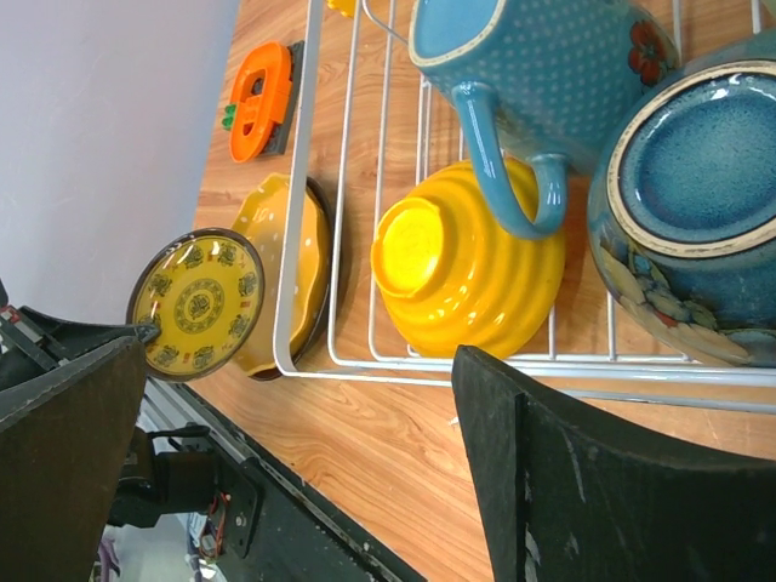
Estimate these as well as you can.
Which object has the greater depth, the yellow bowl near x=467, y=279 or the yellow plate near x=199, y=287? yellow plate
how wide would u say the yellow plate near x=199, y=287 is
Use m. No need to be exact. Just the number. 0.11
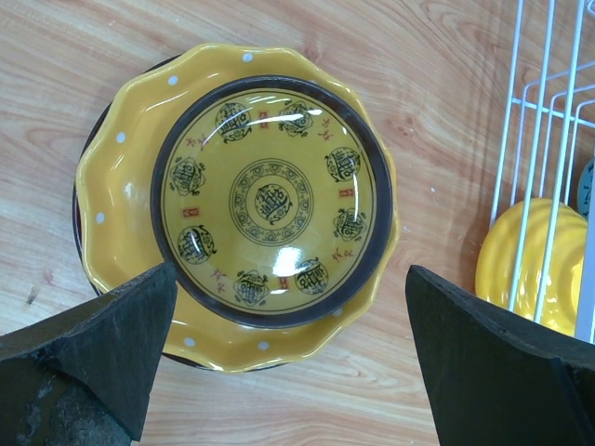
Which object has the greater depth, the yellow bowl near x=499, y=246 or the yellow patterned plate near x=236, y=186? yellow bowl
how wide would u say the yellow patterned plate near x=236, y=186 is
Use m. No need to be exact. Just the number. 0.19
